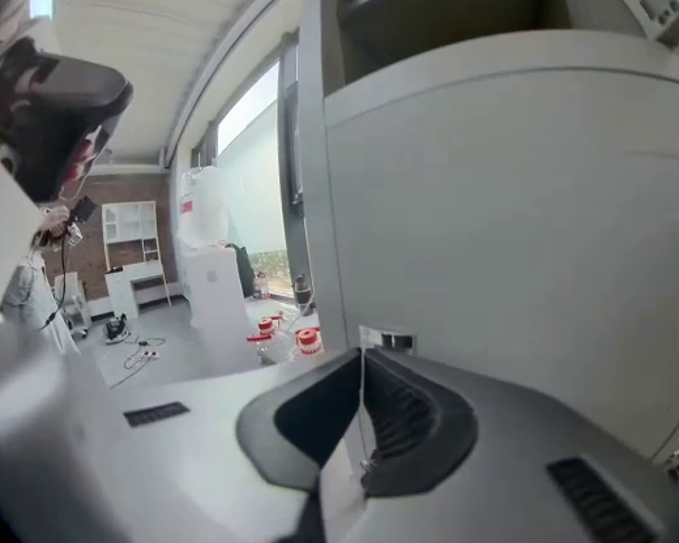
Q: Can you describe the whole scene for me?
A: A gripper with dark fingertips is held close to a large pale grey cabinet panel. To the left is a bright room with tall windows, a white water dispenser and some clear containers with red lids. Farther back, a white shelf unit stands against a brick wall, and cables lie on the grey floor.
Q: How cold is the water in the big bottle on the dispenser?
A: I can't tell the water's temperature from a photo.
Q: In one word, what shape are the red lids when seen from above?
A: Round
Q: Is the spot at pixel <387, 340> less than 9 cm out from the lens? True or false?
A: False
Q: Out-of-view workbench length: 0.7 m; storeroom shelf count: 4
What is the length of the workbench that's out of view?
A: 0.7 m
